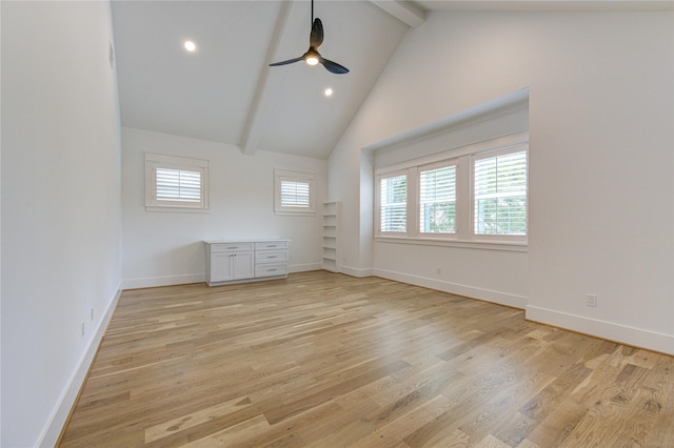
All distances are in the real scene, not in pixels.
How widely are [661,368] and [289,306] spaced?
3568 millimetres

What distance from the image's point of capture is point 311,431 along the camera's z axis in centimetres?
154

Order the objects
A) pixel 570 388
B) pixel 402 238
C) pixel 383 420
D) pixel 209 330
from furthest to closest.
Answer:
1. pixel 402 238
2. pixel 209 330
3. pixel 570 388
4. pixel 383 420

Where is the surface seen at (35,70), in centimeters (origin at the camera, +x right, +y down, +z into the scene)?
(-136, -69, 131)

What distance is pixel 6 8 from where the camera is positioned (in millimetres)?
1065

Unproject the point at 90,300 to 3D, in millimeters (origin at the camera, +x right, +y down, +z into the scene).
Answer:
(-2076, 642, 2436)

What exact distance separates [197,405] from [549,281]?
11.6 ft

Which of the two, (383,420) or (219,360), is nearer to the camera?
(383,420)

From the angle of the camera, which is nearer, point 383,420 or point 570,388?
point 383,420

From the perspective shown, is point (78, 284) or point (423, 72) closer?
point (78, 284)

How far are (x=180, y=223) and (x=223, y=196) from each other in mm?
947

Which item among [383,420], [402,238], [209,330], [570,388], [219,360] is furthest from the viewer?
[402,238]

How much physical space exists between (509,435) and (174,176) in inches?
229

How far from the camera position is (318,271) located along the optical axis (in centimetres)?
674

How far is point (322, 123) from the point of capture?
6055mm

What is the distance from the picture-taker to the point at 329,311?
3639mm

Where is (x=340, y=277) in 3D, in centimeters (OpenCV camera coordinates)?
(8, 111, 605)

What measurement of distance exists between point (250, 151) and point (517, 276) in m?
5.21

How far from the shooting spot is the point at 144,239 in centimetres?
504

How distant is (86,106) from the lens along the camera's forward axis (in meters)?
2.25

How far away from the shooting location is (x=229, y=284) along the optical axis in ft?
17.4

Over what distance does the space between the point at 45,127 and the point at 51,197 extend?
1.15 ft

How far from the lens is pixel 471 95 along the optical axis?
12.9 feet
